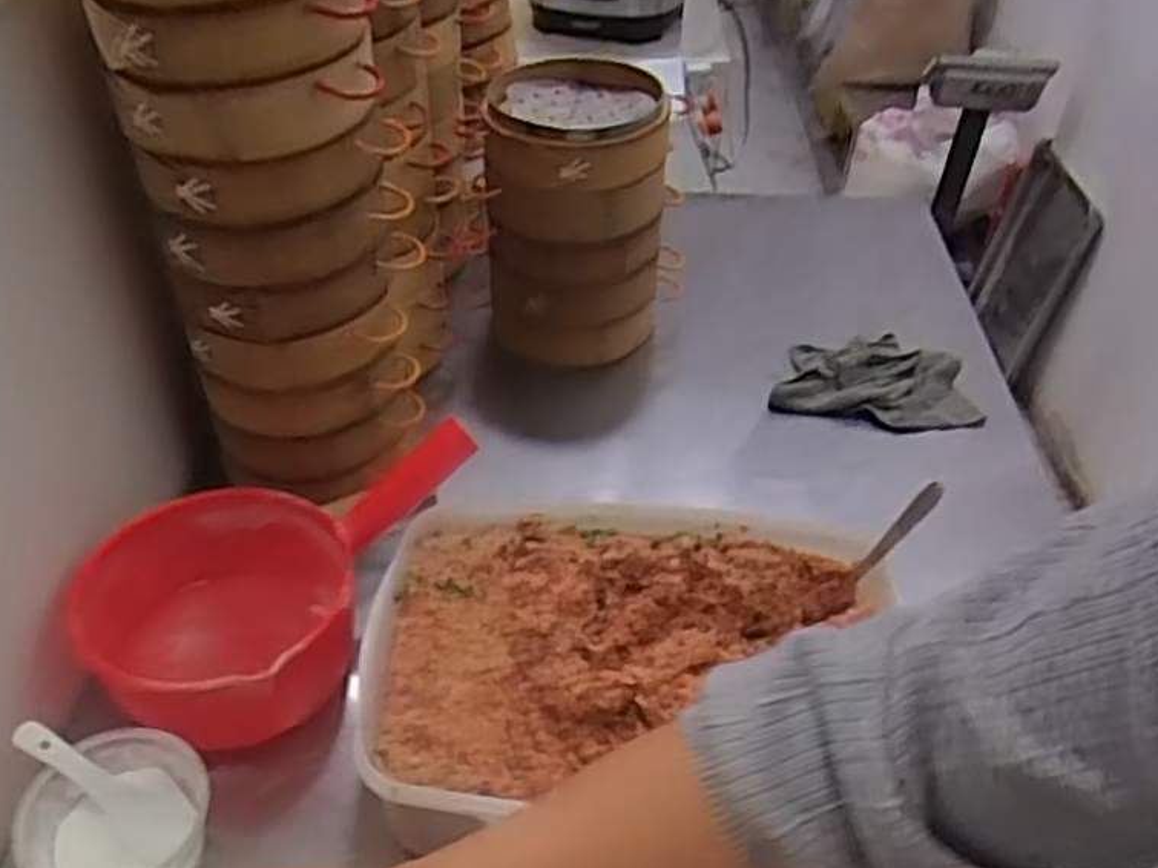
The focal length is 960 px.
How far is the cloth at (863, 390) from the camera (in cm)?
99.4
